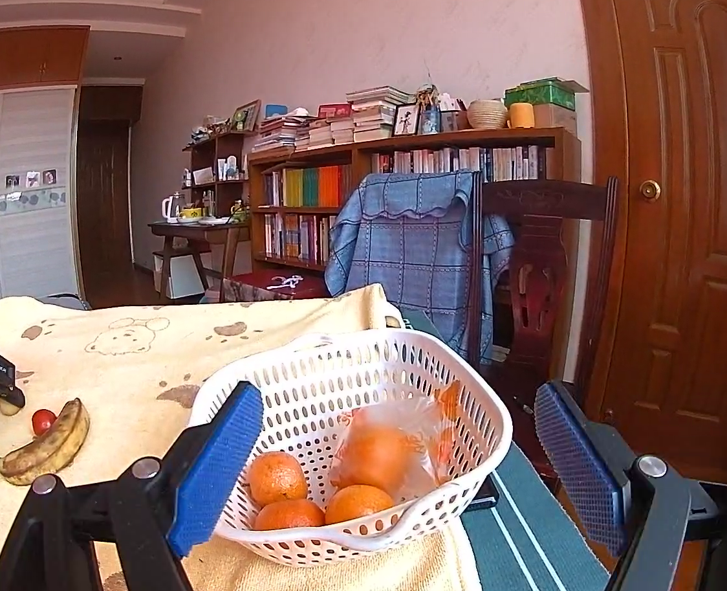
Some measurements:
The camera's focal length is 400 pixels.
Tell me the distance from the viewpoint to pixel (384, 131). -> ~56.2in.
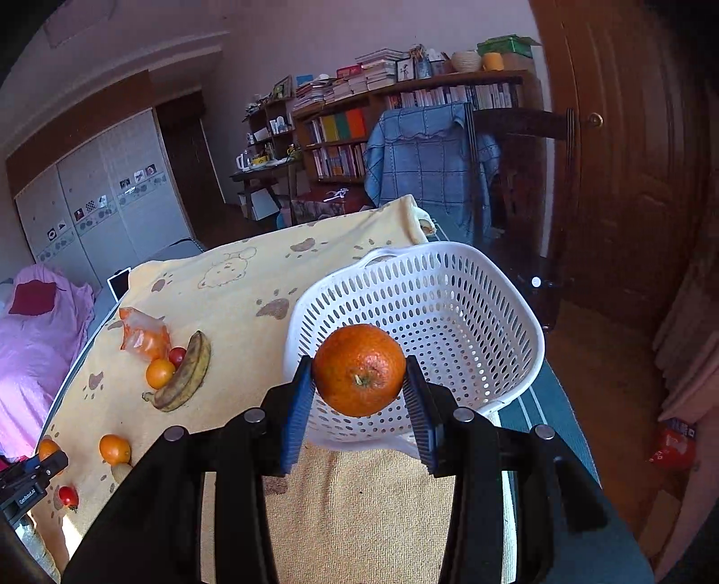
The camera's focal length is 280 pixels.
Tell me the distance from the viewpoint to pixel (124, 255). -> ~104.8in.
